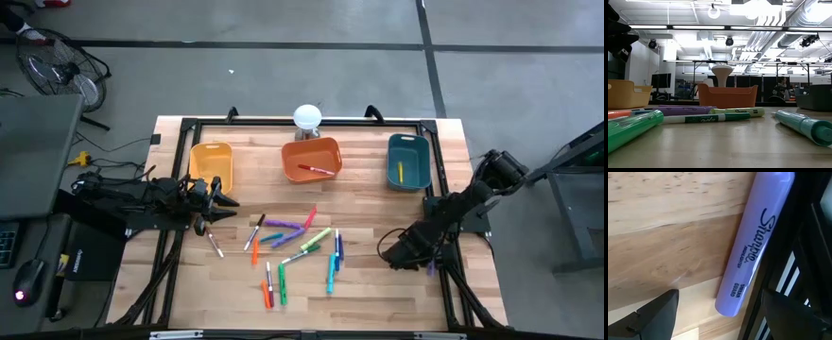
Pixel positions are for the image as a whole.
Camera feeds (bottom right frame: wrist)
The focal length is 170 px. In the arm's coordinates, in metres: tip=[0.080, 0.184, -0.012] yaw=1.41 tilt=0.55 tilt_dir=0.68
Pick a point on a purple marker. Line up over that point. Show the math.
Purple marker: at (755, 243)
Where the gripper would land: (712, 280)
Error right in the picture: about 0.019 m
Error up in the picture: about 0.031 m
Picture right, in the arm's axes = (cos(yaw), sin(yaw)) = (cos(1.41), sin(1.41)) = (0.160, 0.987)
Picture up, in the arm's axes = (-sin(yaw), cos(yaw)) = (-0.987, 0.160)
Move = error right * picture right + error up * picture up = 0.019 * (0.160, 0.987) + 0.031 * (-0.987, 0.160) = (-0.028, 0.024) m
Target = tip + move = (0.080, 0.184) + (-0.028, 0.024) = (0.052, 0.208) m
Length of the move = sqrt((-0.028)^2 + 0.024^2) = 0.037 m
Lined up already (within 0.02 m)? 0.037 >= 0.02, so no
